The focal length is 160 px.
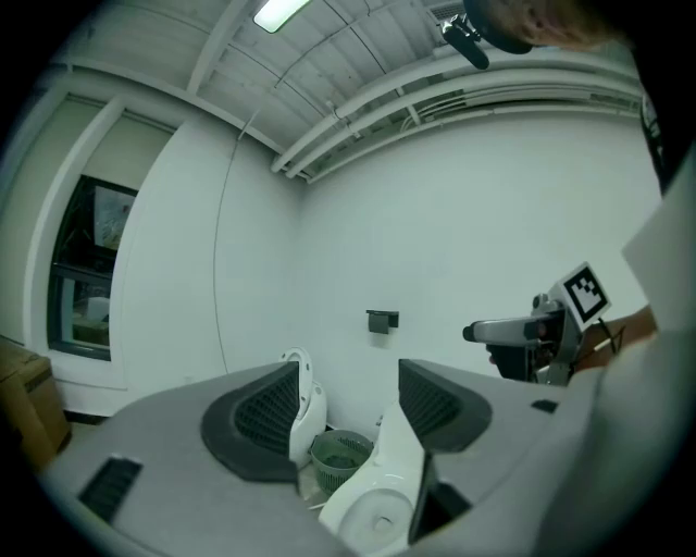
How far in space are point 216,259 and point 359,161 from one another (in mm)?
1601

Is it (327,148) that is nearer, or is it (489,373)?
(489,373)

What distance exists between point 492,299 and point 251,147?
2465mm

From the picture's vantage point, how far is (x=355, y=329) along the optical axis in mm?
1152

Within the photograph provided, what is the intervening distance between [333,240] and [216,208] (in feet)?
3.587

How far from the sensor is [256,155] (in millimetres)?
1401

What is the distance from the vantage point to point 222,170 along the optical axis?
1.140 meters

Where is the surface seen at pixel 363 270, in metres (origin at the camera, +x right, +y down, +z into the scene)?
(0.101, -0.062, 1.189)

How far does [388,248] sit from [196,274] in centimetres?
148.9

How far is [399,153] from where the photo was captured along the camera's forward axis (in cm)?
116.1

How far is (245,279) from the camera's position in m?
1.347

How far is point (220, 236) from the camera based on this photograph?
117.6 cm

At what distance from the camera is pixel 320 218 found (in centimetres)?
161.9

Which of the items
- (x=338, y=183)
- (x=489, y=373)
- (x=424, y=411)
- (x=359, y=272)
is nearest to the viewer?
(x=424, y=411)

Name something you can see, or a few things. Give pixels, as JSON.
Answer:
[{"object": "bowl", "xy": [374, 497]}]

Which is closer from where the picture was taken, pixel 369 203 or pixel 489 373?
pixel 489 373

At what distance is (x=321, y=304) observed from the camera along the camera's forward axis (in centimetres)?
139.7

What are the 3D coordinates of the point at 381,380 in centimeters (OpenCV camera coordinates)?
(20.4, 66.2, 96.2)
